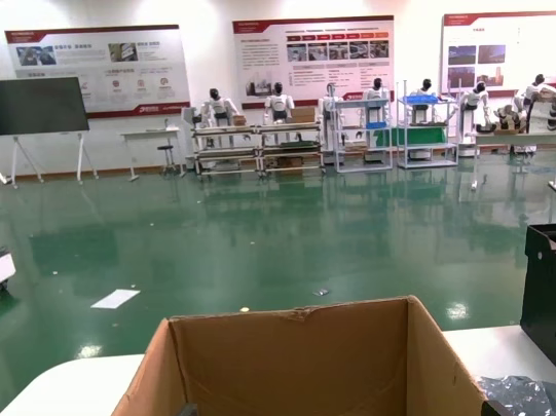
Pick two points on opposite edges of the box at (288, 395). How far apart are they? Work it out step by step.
Real size ≈ 24.5 cm
Opposite edges: (124, 396), (481, 394)
Size in the image = sqrt((481 - 124)^2 + (396 - 394)^2) = 357 px
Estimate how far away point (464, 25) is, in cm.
614.7
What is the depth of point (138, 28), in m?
5.97
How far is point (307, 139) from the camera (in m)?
6.41
